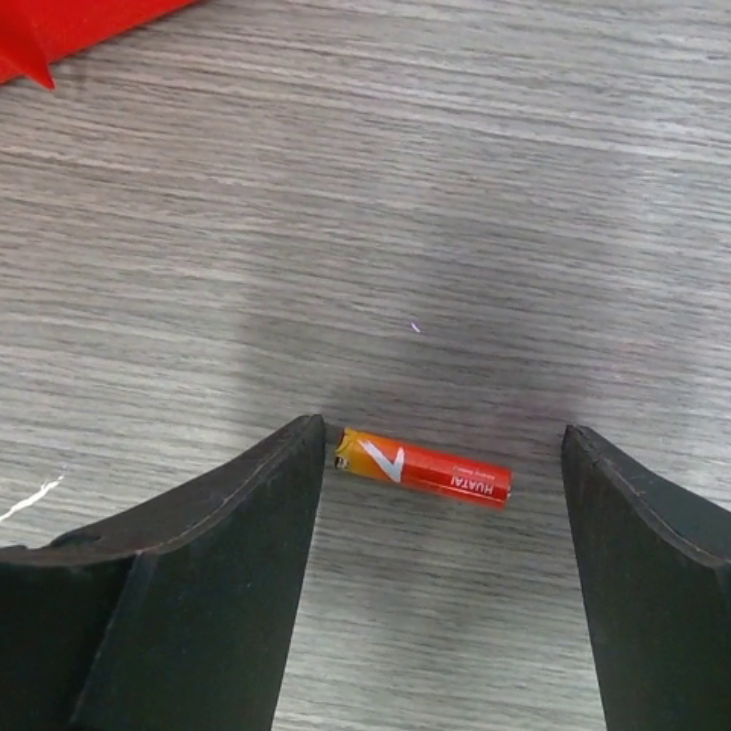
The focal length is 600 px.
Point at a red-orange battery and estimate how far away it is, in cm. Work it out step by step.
Pixel: (369, 456)
Edges: (337, 447), (509, 489)
Size in pixels = √((509 − 337)² + (489 − 447)²) = 177 px
Real size ≈ 4.4 cm
Distance = focal length × real size / size in pixels = 600 × 4.4 / 177 = 14.9 cm
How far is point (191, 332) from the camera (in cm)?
15.2
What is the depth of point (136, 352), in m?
0.152
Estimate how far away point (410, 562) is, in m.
0.152
